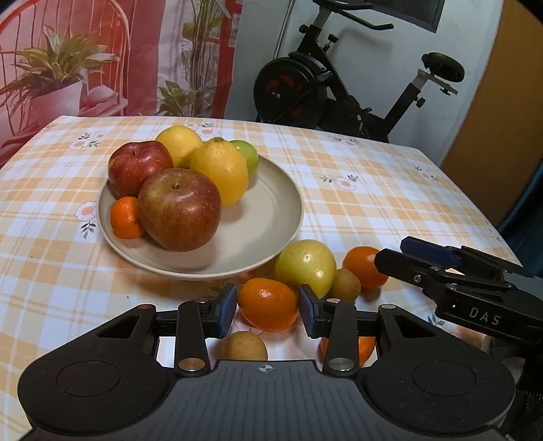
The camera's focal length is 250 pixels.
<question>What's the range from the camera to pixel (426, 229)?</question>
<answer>About 30.1 centimetres.</answer>
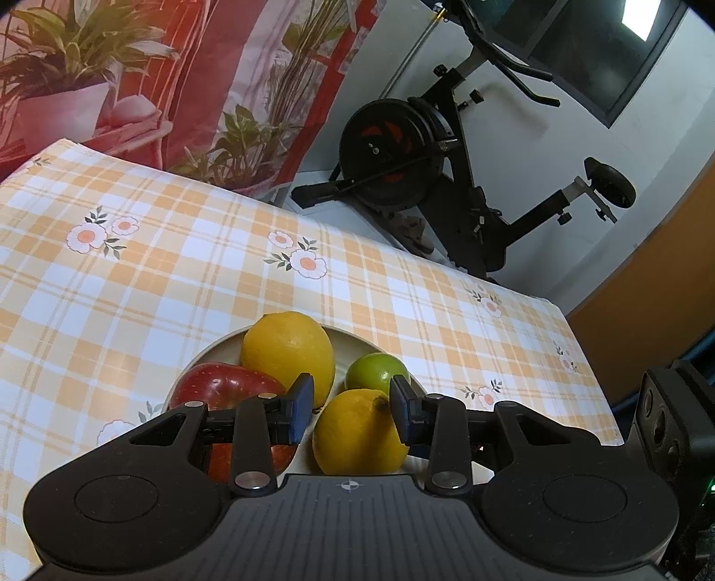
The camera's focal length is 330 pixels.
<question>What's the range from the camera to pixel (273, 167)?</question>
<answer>About 81.3 centimetres.</answer>
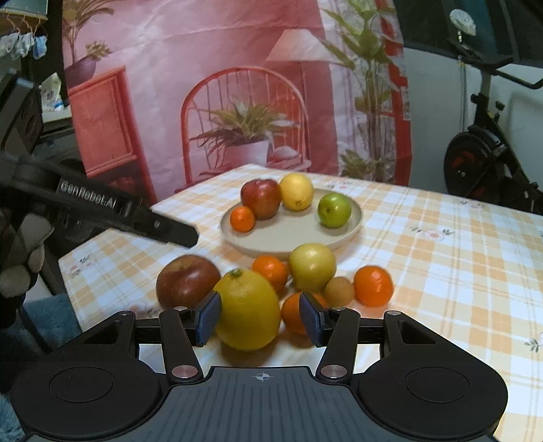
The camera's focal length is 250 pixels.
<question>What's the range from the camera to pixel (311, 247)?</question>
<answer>About 23.3 centimetres.</answer>
